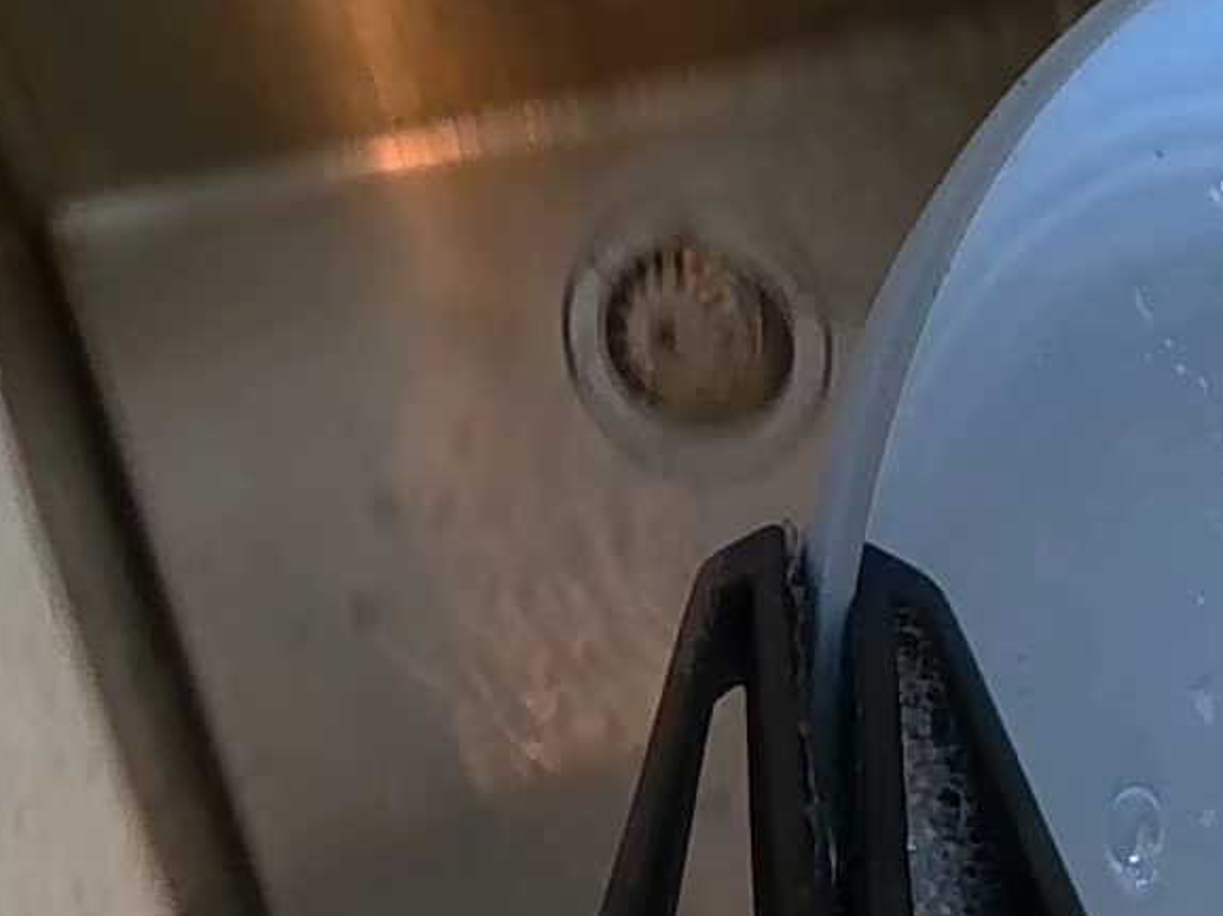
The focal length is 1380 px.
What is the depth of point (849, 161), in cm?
65.5
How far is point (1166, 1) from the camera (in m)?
0.149
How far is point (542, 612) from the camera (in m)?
0.571
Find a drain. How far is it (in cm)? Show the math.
Pixel: (695, 331)
Opposite edges: (568, 345), (826, 345)
Apparent size = 826 − 568 = 258 px
True size ≈ 12.0 cm
Depth = focal length × true size ÷ apparent size = 1380 × 12.0 ÷ 258 = 64.2 cm
